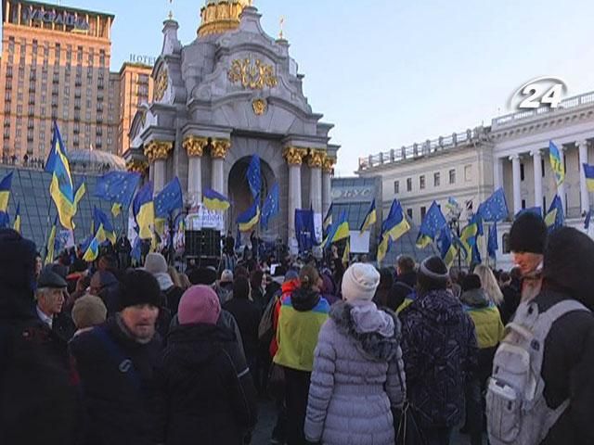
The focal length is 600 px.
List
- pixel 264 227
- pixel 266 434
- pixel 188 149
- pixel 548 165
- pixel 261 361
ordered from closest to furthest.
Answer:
pixel 266 434, pixel 261 361, pixel 264 227, pixel 188 149, pixel 548 165

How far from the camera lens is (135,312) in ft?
13.3

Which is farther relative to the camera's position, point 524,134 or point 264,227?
point 524,134

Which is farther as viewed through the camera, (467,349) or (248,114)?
(248,114)

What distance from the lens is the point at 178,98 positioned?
1207 inches

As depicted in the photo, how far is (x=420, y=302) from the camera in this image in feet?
17.1

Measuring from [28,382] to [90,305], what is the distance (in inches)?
96.2

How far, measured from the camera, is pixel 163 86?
32.7 meters

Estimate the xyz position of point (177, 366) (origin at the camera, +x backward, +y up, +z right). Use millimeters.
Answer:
(-4031, -963, -796)

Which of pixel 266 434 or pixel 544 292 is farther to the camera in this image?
pixel 266 434

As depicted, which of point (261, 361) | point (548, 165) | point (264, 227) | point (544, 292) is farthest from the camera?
point (548, 165)

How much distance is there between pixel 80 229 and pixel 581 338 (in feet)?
170

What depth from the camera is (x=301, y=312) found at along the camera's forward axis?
21.1 ft

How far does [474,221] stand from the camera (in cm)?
2494

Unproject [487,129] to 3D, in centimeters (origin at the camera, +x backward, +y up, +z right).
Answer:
(-6341, 979, 2001)

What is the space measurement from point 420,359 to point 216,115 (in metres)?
25.9

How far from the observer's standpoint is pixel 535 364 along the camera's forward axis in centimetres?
298

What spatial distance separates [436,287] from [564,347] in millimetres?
2496

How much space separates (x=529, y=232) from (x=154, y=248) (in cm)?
2046

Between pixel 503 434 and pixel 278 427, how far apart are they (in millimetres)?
4906

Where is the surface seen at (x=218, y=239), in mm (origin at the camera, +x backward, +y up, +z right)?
(-22016, -626, -2858)

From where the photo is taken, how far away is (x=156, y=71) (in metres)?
33.7

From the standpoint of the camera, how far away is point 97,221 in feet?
72.3
